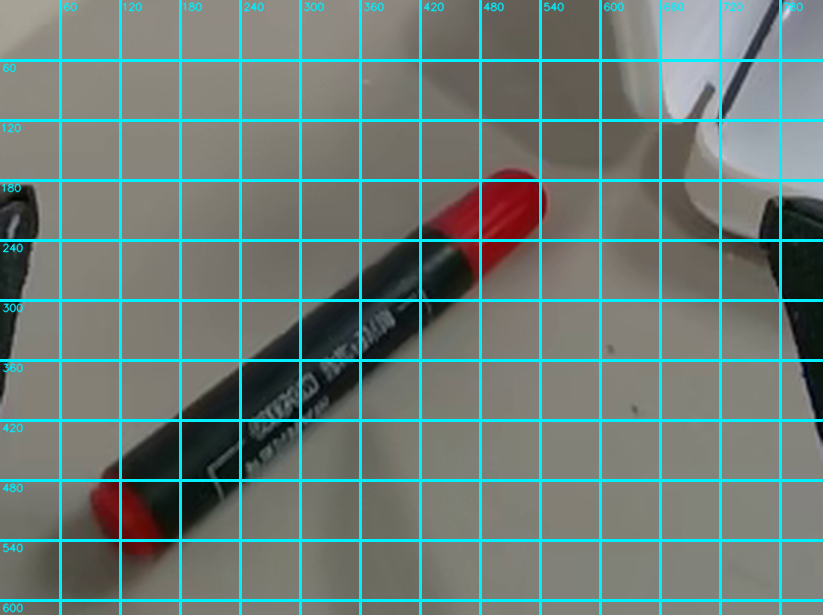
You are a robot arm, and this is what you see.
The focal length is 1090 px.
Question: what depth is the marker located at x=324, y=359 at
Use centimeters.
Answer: 21 cm

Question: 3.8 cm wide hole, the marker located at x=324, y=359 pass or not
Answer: yep

